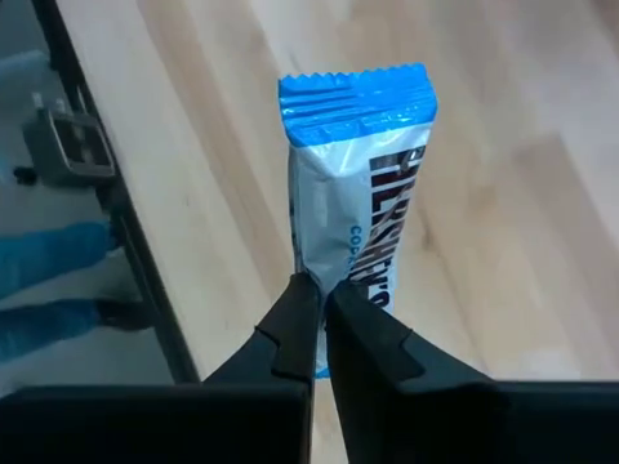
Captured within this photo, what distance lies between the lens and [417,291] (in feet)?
0.870

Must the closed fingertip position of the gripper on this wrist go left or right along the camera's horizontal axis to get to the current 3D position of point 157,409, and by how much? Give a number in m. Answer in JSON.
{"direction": "left", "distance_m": 0.018}

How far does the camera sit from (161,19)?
30.1 cm

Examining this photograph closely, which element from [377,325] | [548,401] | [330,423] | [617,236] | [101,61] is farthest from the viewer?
[101,61]

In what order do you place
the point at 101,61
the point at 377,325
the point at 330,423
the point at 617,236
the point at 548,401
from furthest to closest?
1. the point at 101,61
2. the point at 330,423
3. the point at 617,236
4. the point at 377,325
5. the point at 548,401

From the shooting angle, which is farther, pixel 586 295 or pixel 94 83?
pixel 94 83

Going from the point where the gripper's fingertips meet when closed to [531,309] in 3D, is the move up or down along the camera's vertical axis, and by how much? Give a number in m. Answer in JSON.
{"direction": "down", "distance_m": 0.028}

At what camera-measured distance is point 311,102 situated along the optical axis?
0.077 metres

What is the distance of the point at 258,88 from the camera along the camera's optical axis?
0.936ft

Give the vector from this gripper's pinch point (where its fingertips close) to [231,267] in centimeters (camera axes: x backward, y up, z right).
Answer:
(-18.2, -0.7, -6.0)

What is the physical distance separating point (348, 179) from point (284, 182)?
203 mm

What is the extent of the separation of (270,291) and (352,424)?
0.695 feet

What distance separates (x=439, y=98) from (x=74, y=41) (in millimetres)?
279

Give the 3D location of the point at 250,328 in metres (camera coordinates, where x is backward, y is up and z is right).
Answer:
(-0.290, -0.067, -0.041)

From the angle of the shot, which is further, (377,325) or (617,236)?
(617,236)

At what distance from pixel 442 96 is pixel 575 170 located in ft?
0.285

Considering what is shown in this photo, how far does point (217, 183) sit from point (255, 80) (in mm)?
76

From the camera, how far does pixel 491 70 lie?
0.253m

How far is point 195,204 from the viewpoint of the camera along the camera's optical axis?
11.71 inches

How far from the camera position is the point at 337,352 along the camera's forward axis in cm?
8.7

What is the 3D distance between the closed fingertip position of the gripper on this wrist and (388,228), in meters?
0.026

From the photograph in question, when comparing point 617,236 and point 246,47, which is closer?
point 617,236

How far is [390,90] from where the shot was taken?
0.269ft

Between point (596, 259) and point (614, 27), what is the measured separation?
13.0 cm

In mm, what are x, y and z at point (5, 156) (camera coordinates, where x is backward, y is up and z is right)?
(-1333, 251, -1010)

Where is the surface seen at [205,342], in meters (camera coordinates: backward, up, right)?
(-0.298, -0.079, -0.075)

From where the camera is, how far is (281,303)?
8.8 centimetres
